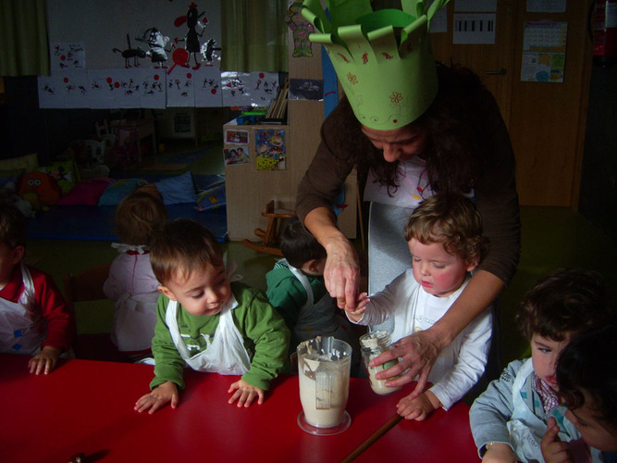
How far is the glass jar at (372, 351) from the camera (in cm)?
109.2
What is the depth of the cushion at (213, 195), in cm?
497.7
